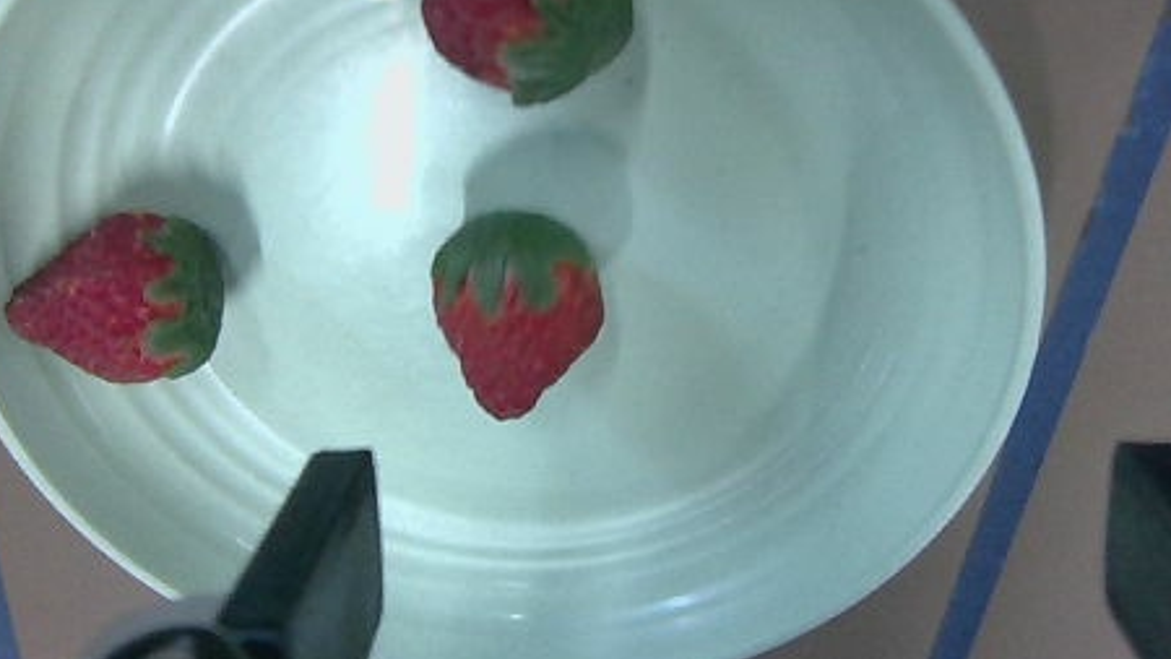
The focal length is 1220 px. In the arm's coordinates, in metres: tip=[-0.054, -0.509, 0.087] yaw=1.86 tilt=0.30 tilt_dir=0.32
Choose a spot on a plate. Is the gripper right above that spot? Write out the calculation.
Plate: at (797, 183)
Going straight down, the gripper lands at: (718, 186)
Offset right in the image ~ 0.015 m
Offset up in the image ~ 0.001 m
Image right, in the arm's axes = (cos(yaw), sin(yaw)) = (cos(1.86), sin(1.86)) = (-0.285, 0.958)
Image up, in the arm's axes = (-sin(yaw), cos(yaw)) = (-0.958, -0.285)
Move = offset right * image right + offset up * image up = 0.015 * (-0.285, 0.958) + 0.001 * (-0.958, -0.285) = (-0.005, 0.014) m
Target = tip + move = (-0.054, -0.509) + (-0.005, 0.014) = (-0.059, -0.495) m
Distance to move = sqrt((-0.005)**2 + 0.014**2) = 0.015 m
Lined up (within 0.02 m)? 0.015 < 0.02, so yes
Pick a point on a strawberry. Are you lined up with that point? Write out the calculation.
Strawberry: at (126, 300)
Going straight down, the gripper lands at: (718, 186)
Offset right in the image ~ -0.104 m
Offset up in the image ~ -0.009 m
Image right, in the arm's axes = (cos(yaw), sin(yaw)) = (cos(1.86), sin(1.86)) = (-0.285, 0.958)
Image up, in the arm's axes = (-sin(yaw), cos(yaw)) = (-0.958, -0.285)
Move = offset right * image right + offset up * image up = -0.104 * (-0.285, 0.958) + (-0.009) * (-0.958, -0.285) = (0.038, -0.097) m
Target = tip + move = (-0.054, -0.509) + (0.038, -0.097) = (-0.016, -0.606) m
Distance to move = sqrt(0.038**2 + (-0.097)**2) = 0.104 m
Lined up (within 0.02 m)? 0.104 >= 0.02, so no
